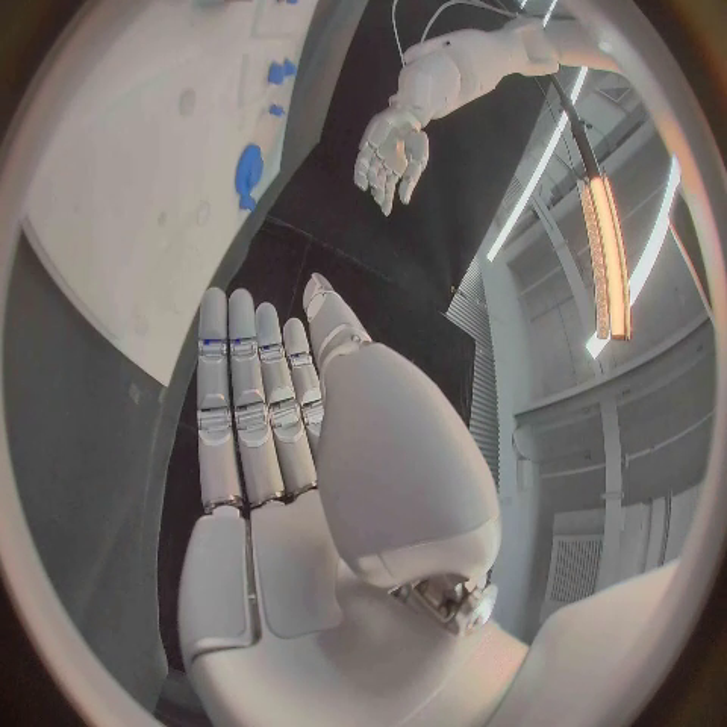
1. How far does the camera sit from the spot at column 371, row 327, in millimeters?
approximately 931 millimeters
